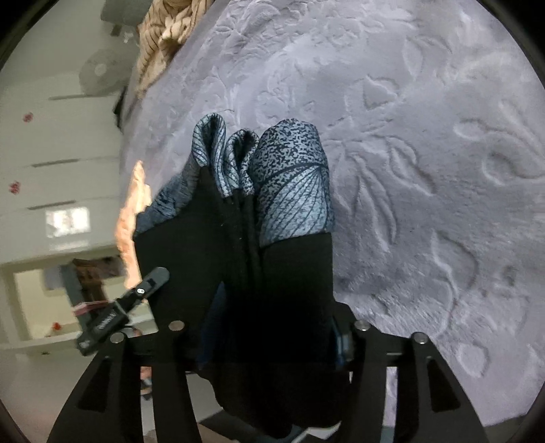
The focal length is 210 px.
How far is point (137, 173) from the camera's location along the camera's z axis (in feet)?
1.439

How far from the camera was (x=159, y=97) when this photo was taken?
1.071ft

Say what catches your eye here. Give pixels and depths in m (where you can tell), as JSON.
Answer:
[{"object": "fan", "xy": [102, 71]}, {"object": "pants", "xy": [266, 272], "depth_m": 0.088}]

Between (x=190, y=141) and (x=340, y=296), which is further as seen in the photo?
(x=190, y=141)

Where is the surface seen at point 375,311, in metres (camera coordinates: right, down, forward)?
(0.063, 0.046, 0.104)

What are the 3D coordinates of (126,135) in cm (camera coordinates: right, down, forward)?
(-62.9, -43.2, 70.2)

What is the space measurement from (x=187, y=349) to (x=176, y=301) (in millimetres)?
159

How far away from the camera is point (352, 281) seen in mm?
111

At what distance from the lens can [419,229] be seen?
77 millimetres

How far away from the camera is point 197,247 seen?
0.556 feet

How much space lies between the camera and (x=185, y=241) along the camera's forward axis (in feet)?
0.590

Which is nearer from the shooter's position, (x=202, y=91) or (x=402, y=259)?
(x=402, y=259)

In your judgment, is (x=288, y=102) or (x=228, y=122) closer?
(x=288, y=102)

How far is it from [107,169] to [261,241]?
197.1 centimetres

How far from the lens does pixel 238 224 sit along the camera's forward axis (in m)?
0.094

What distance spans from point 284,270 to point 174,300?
177 mm

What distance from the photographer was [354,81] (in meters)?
0.100

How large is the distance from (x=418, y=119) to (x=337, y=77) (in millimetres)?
68
